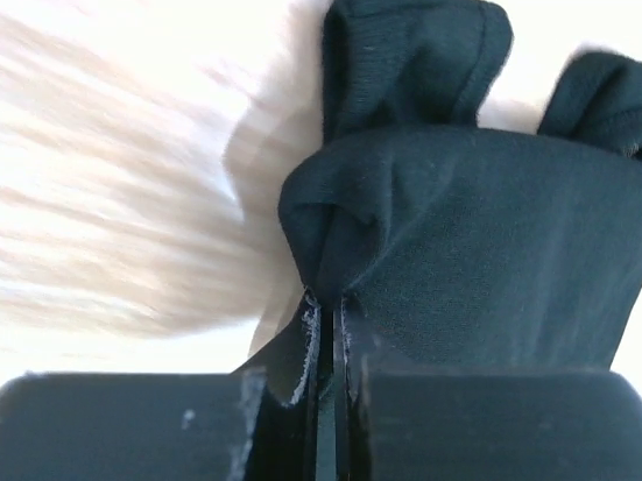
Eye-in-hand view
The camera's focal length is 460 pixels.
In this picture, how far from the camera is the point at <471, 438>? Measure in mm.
31
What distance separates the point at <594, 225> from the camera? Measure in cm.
19.6
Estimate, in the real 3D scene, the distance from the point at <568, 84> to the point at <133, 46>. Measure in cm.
16.2
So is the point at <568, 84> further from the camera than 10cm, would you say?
Yep.
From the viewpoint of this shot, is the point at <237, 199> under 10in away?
Yep.
